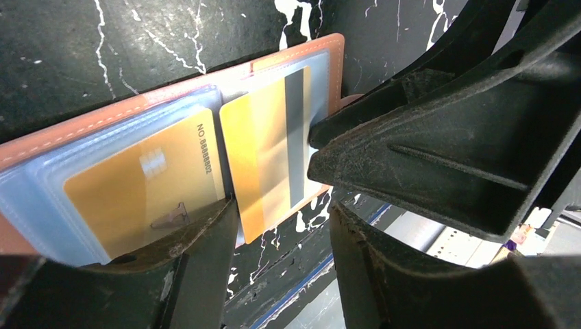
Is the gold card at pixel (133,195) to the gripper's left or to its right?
Left.

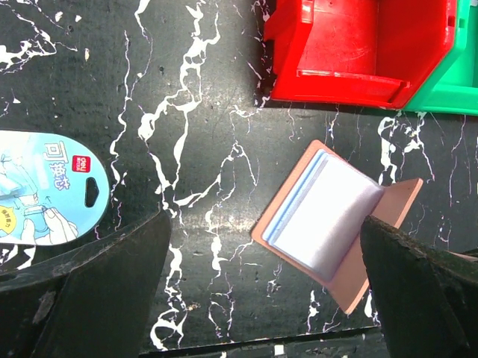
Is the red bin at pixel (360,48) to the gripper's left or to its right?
Right.

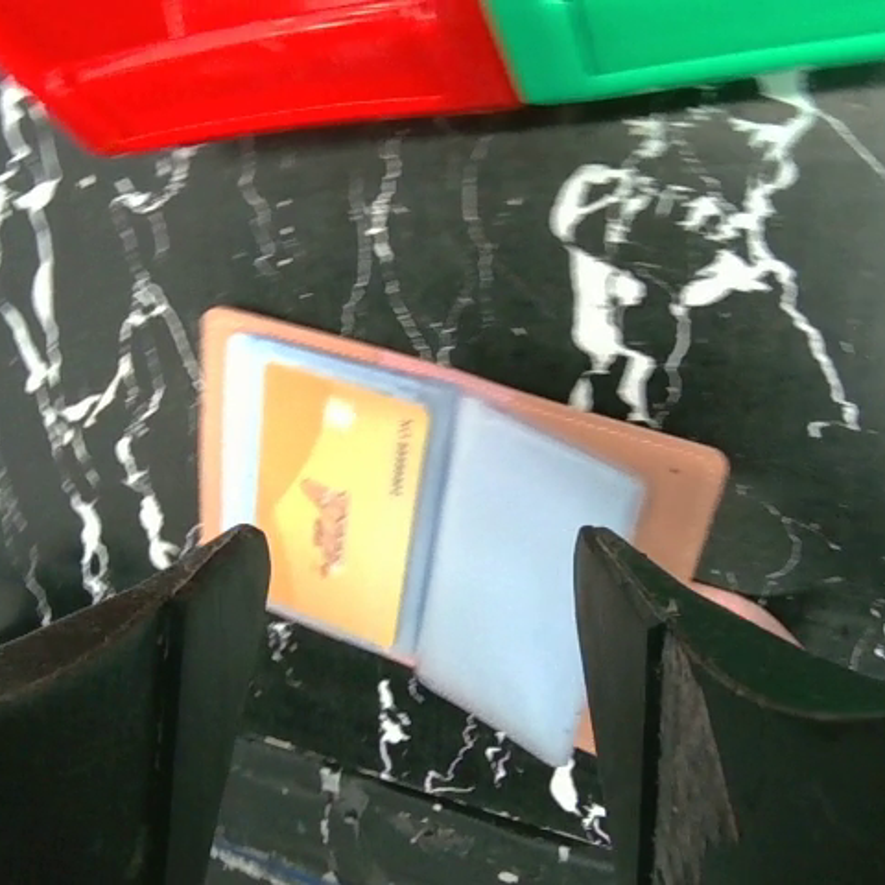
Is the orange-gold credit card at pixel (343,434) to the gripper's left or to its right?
Left.

